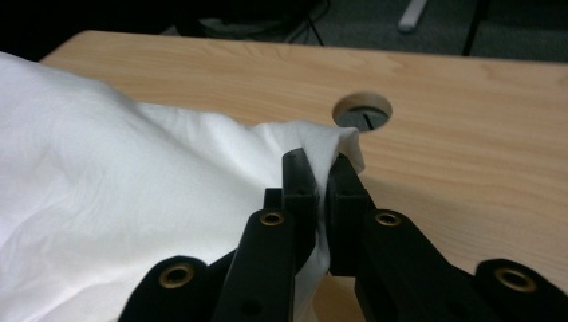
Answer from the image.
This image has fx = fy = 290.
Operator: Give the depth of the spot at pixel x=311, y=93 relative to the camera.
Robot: approx. 11.1 inches
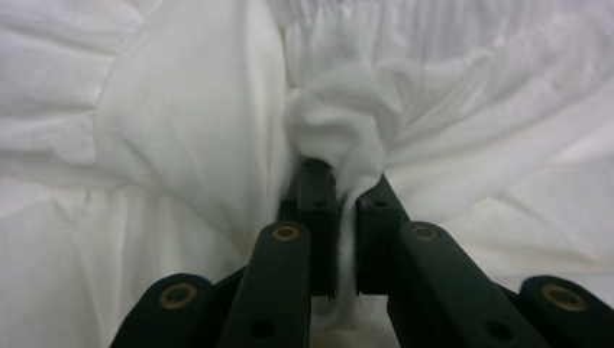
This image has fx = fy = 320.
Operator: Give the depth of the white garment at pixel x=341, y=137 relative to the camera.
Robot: approx. 4.2 inches
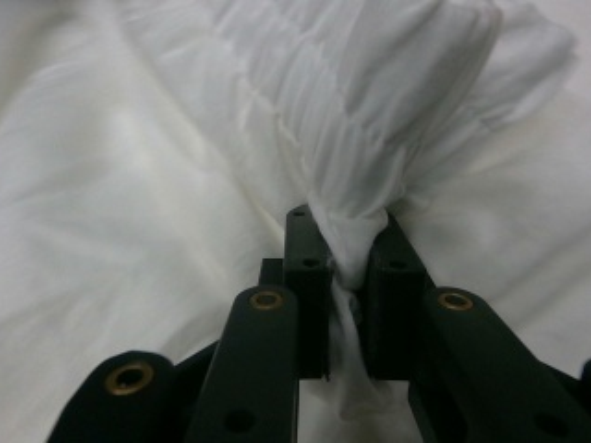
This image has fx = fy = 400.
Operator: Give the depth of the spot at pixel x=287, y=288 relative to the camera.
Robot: approx. 3.0 inches
